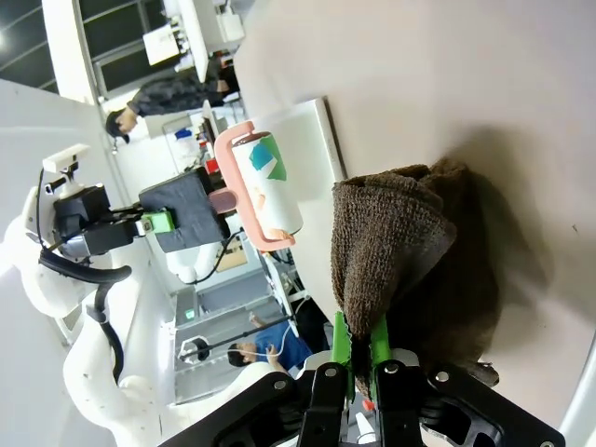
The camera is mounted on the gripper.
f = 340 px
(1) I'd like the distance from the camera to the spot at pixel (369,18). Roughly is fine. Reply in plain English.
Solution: The camera sees the spot at pixel (369,18) at a depth of 0.2 m.
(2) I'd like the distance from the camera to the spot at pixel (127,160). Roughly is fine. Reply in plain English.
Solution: The camera sees the spot at pixel (127,160) at a depth of 5.1 m.
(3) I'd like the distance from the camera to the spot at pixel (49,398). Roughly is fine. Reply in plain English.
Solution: The camera sees the spot at pixel (49,398) at a depth of 1.7 m.
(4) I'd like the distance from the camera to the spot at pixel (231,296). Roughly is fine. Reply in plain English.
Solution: The camera sees the spot at pixel (231,296) at a depth of 5.8 m.
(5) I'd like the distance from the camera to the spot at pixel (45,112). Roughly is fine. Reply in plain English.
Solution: The camera sees the spot at pixel (45,112) at a depth of 2.9 m.
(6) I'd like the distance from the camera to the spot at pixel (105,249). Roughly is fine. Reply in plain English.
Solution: The camera sees the spot at pixel (105,249) at a depth of 0.3 m.
